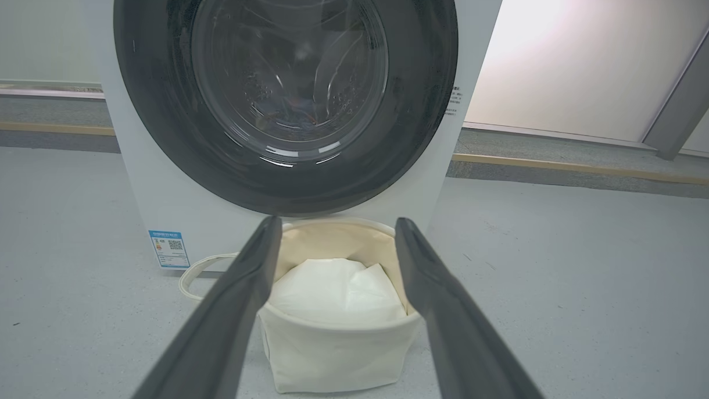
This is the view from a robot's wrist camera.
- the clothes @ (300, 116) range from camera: 0.503 metres
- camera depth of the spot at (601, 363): 0.626 metres
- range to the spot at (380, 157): 0.494 metres
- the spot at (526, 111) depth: 1.559 metres
